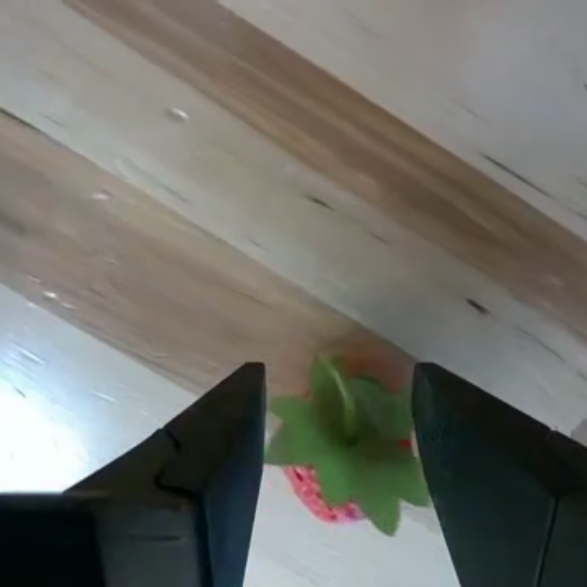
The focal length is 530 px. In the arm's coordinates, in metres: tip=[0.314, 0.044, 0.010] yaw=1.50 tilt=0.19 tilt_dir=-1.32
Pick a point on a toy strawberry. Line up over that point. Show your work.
Toy strawberry: at (336, 449)
Going straight down, the gripper lands at: (359, 339)
Gap right in the image ≈ -0.003 m
Gap up in the image ≈ -0.022 m
Image right, in the arm's axes = (cos(yaw), sin(yaw)) = (cos(1.50), sin(1.50)) = (0.071, 0.997)
Image up, in the arm's axes = (-sin(yaw), cos(yaw)) = (-0.997, 0.071)
Move = gap right × image right + gap up × image up = -0.003 × (0.071, 0.997) + (-0.022) × (-0.997, 0.071) = (0.022, -0.005) m
Goal = tip + move = (0.314, 0.044) + (0.022, -0.005) = (0.336, 0.039) m
Length of the move = √(0.022² + (-0.005)²) = 0.023 m
Lined up to begin with (within 0.02 m)? 0.023 ≥ 0.02, so no
